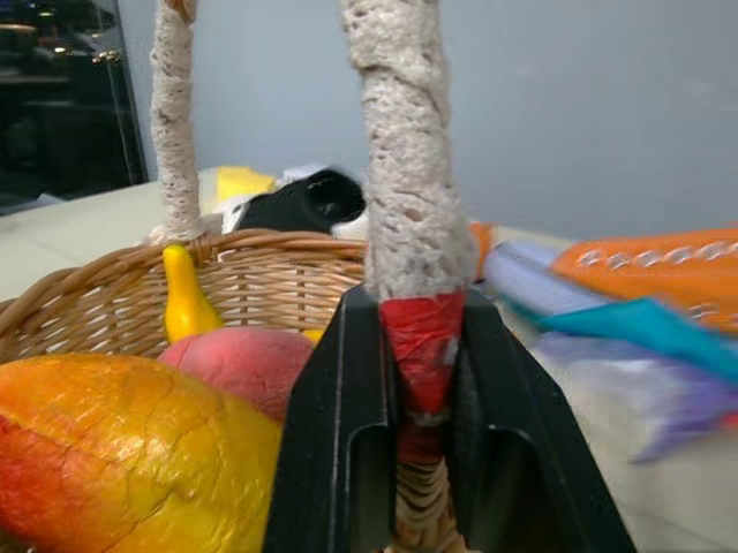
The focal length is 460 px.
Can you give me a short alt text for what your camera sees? A black gripper closes around the wrapped handle of a basket of fruit, with colourful items blurred on the right.
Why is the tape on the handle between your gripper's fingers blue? The tape between the gripper's fingers is red, not blue.
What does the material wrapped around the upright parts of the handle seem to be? Off-white knitted or lacy fabric
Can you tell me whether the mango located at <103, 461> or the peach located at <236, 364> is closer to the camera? Should be the mango.
